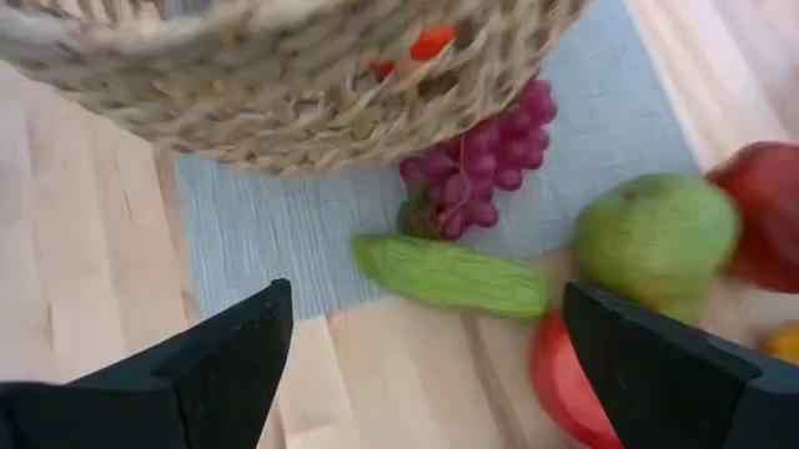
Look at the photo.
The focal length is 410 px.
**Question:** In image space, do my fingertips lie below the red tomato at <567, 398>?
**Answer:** No.

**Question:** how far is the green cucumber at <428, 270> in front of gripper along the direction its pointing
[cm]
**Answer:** 11.4 cm.

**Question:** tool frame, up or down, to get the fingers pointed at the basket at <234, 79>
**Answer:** Up.

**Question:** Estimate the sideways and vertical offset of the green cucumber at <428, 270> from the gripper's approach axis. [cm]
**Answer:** 0.8 cm to the right and 4.9 cm down.

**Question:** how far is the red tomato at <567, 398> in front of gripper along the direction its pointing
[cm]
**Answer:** 5.8 cm.

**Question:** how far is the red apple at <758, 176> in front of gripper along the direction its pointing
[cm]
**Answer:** 12.0 cm.

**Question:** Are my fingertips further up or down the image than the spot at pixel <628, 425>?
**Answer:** Up.

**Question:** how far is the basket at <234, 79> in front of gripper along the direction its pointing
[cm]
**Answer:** 3.1 cm.

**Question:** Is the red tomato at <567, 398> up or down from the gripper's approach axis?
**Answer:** Down.

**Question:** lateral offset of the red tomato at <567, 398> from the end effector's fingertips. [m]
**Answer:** 0.072 m to the right.

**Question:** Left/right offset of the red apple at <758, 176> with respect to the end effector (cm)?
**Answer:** 18.8 cm to the right.

